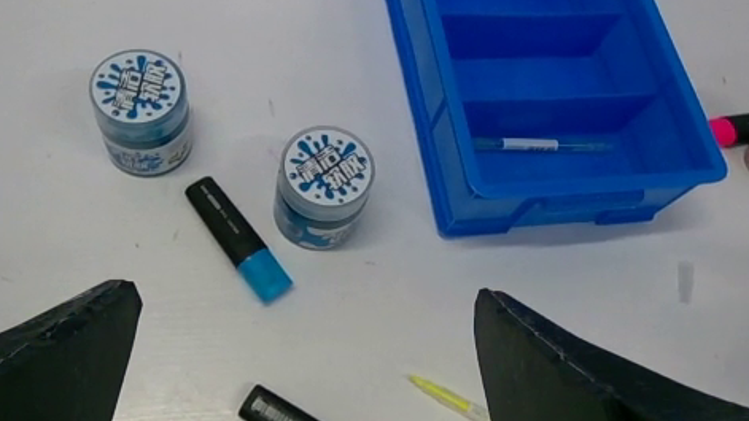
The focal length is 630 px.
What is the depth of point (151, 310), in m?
0.426
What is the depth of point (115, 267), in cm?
43.5
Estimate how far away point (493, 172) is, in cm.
50.6
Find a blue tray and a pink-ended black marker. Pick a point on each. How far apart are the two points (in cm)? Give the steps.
Blue tray: at (530, 32), depth: about 53.2 cm
Pink-ended black marker: at (732, 129), depth: about 54.9 cm
Offset in the image plane: about 20.2 cm
Depth offset = 54.9 - 53.2 = 1.7 cm
Straight-line distance = sqrt(offset in the image plane^2 + depth offset^2) = sqrt(20.2^2 + 1.7^2) = 20.3 cm
